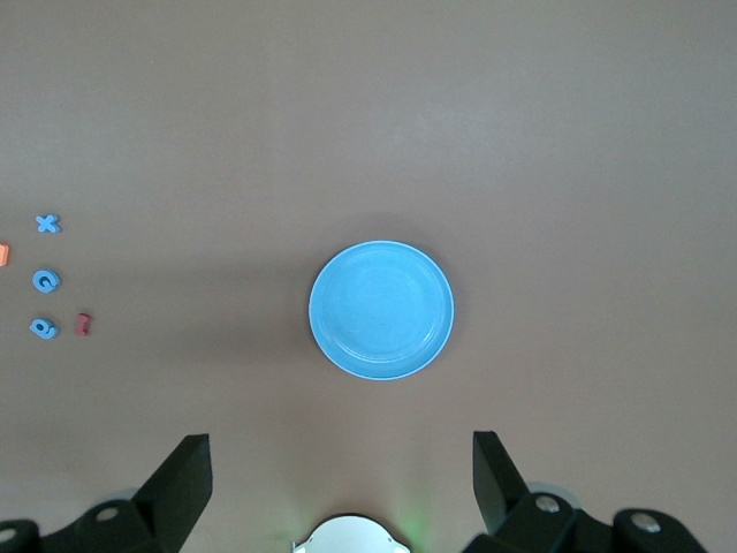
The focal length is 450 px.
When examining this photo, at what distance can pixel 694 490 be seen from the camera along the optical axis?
0.684m

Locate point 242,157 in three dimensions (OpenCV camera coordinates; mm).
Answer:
(-172, -162, 594)

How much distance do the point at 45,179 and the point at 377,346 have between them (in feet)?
1.674

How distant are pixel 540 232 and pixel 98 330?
2.120 ft

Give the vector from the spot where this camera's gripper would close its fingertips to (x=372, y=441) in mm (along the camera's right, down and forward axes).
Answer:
(13, 188, 512)

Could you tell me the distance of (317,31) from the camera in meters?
0.561

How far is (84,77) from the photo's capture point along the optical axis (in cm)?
57.6

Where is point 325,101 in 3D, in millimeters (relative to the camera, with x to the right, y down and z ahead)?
(-60, -229, 578)

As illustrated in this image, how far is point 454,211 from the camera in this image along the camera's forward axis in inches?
23.78

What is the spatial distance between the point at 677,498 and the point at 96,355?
0.914 meters

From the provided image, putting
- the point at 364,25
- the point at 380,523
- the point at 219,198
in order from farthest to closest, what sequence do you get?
the point at 380,523 → the point at 219,198 → the point at 364,25

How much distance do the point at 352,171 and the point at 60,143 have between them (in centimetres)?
39.5

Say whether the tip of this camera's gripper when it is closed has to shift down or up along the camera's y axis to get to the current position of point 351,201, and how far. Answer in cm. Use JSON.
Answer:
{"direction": "up", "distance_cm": 16.4}

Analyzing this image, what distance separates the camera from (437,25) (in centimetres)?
55.7

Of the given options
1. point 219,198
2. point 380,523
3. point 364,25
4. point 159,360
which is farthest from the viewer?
point 380,523

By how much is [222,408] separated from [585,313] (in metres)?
0.548

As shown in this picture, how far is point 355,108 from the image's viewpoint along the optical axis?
579 mm

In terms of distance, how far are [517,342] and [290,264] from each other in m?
0.342

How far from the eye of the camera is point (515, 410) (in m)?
0.661

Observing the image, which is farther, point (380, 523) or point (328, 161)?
point (380, 523)

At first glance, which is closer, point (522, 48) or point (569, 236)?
point (522, 48)

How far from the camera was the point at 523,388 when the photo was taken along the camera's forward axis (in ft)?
2.144

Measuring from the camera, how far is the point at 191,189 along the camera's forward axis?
1.978 ft

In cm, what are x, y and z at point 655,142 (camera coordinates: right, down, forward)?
(37.5, -17.9, 58.1)

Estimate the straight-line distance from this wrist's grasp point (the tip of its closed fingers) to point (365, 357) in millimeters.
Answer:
476

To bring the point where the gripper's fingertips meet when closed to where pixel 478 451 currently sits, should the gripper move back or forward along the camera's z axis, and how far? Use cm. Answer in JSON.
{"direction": "back", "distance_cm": 2.3}

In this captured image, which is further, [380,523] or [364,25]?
[380,523]
